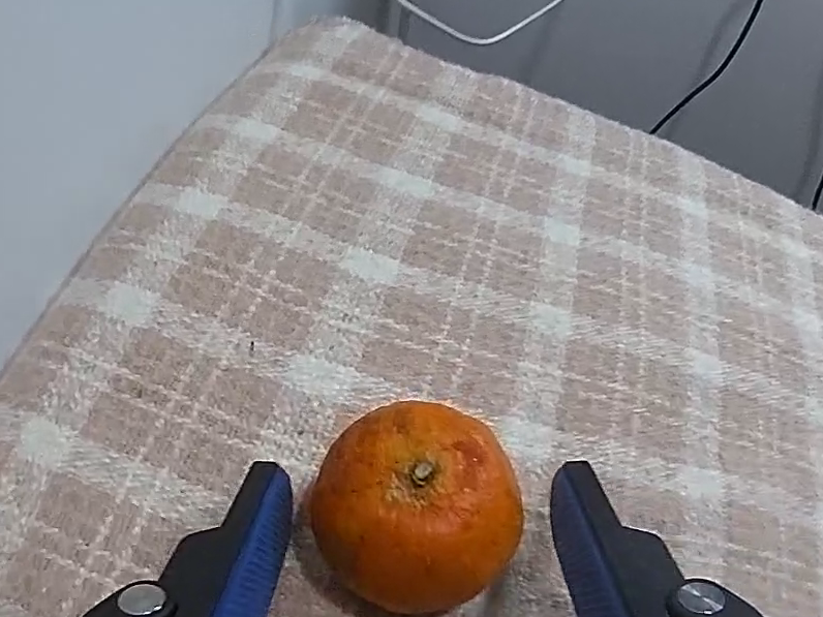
[request] Provide the 3D position vector of the small orange mandarin in the camera's frame, axes x right, y down, z forward, in metres.
[reply] (-0.001, 0.033, 0.099)
